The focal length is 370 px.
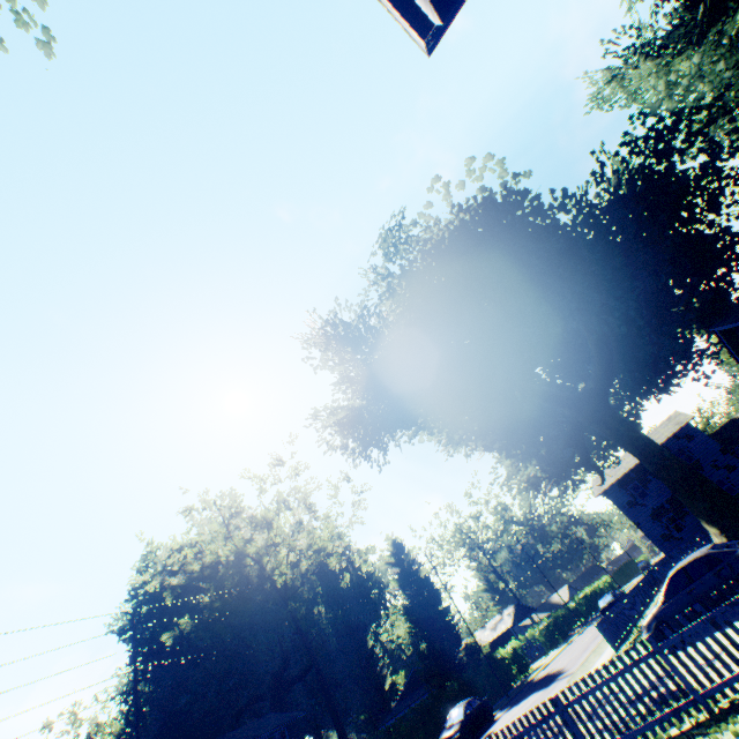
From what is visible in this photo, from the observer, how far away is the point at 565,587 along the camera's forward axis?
7988 cm

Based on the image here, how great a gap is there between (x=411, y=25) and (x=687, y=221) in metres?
26.9

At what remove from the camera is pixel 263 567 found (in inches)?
1166

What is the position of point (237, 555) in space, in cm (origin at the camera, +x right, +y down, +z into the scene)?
(-1052, 1484, 2941)

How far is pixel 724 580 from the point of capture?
11.1m

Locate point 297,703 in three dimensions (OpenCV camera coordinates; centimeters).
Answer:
(-1085, 5024, 5553)

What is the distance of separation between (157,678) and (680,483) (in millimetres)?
65677

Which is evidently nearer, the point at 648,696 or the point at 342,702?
the point at 648,696

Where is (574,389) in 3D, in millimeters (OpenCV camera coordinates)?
(16493, 1626, 29734)

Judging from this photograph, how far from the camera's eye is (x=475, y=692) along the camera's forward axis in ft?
101

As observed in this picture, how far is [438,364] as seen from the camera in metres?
23.7

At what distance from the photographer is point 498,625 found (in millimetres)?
55000

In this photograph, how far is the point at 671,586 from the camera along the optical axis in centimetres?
1210

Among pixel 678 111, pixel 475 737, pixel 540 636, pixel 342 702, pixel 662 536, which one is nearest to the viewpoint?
pixel 678 111

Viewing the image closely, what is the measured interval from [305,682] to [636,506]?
53.3m

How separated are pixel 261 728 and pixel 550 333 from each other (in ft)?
154

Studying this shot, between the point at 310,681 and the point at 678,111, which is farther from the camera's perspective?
the point at 310,681

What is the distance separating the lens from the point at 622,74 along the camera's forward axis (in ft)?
105

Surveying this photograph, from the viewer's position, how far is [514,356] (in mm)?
19156

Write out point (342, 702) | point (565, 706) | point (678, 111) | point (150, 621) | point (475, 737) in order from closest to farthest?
point (565, 706) → point (678, 111) → point (475, 737) → point (150, 621) → point (342, 702)

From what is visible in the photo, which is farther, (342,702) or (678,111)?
(342,702)

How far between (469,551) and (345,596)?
120 ft

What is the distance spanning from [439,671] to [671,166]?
45127 mm
